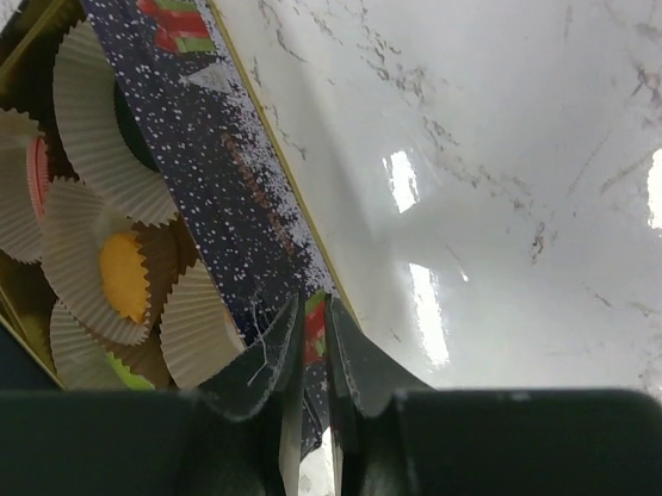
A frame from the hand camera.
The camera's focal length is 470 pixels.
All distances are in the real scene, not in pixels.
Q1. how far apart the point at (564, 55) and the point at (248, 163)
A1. 9.9cm.

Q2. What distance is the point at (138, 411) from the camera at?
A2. 3.8cm.

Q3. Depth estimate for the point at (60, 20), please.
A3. 15.0cm.

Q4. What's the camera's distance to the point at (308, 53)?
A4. 15.7cm.

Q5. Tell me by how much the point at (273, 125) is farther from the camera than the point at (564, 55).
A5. 4.9cm.

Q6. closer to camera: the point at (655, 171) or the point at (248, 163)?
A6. The point at (655, 171).

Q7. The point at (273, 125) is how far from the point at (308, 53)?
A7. 2.9cm.

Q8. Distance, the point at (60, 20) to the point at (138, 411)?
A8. 16.0cm.

